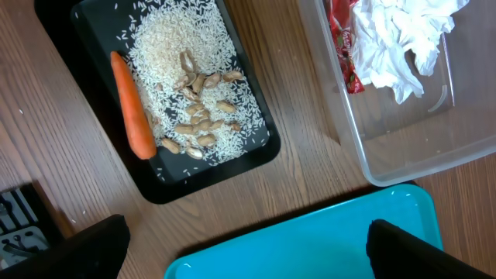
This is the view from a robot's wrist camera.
* **sideways offset of the red wrapper from fingertips:** Right: 0.094 meters
* **end effector approach offset of the black tray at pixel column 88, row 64:** 0.241 meters
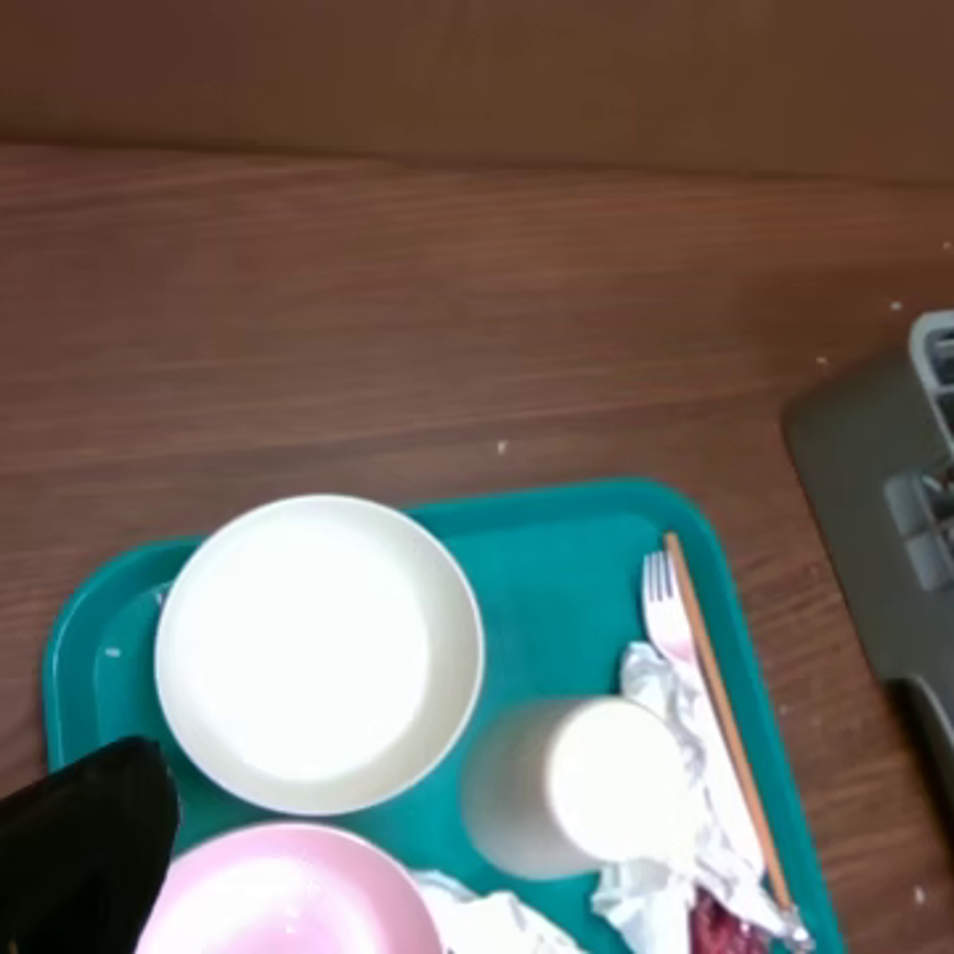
* **sideways offset of the teal tray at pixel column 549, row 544 from fingertips:** Left: 0.018 meters
* **end effector approach offset of the teal tray:** 0.293 meters
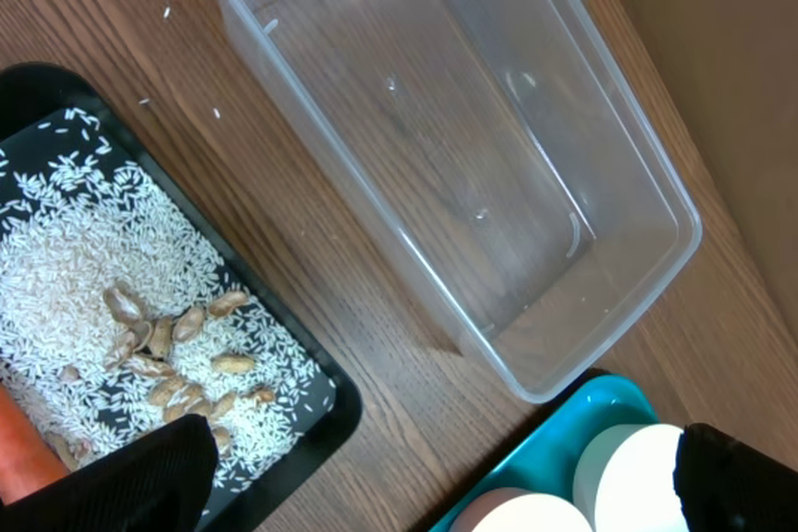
* **sideways offset of the black tray at pixel column 35, row 88 from fingertips:** Left: 0.223 meters
* **end effector approach offset of the carrot:** 0.108 meters
